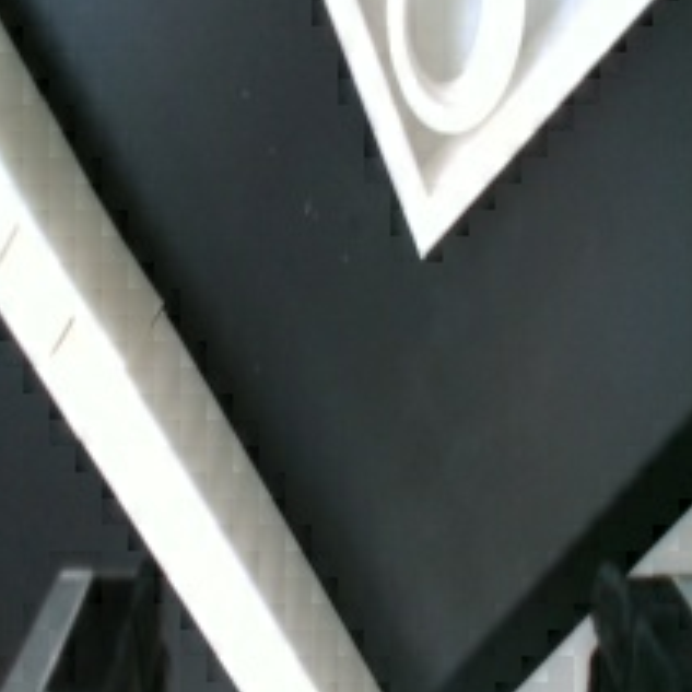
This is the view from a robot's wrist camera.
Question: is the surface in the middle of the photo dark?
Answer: yes, it's dark grey

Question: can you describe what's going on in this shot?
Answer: it's a close view of a dark, mostly plain surface with a long pale bar running diagonally down the left side. a pale piece with a pointed corner and a rounded ring shape inside it pokes in from the top, and another pale edge shows at the lower right. blurry gripper parts sit in the two bottom corners.

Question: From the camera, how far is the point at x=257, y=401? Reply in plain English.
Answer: It's 18.0cm away.

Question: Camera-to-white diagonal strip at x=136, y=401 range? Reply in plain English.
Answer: I'd estimate 15.0cm.

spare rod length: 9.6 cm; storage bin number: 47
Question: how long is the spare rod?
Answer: 9.6 cm

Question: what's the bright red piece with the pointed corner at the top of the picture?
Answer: the piece with the pointed corner at the top is white, not red.

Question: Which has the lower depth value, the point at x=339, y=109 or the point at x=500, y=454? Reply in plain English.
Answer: The point at x=339, y=109 is closer to the camera.

